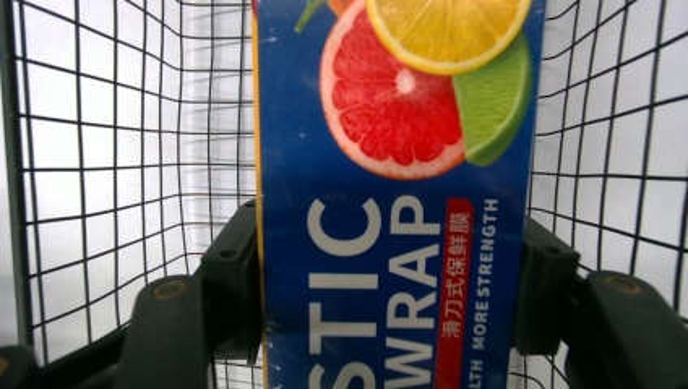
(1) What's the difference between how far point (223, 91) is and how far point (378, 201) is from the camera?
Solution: ~3.5 inches
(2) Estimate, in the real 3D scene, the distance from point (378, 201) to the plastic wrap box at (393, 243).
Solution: ~0.3 inches
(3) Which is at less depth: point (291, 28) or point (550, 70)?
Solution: point (291, 28)
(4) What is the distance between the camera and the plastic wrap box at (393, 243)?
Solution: ~2.6 inches
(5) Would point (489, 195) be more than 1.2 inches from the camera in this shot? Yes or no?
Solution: yes
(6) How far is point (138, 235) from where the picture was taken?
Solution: ~6.6 inches
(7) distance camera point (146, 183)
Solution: ~6.5 inches
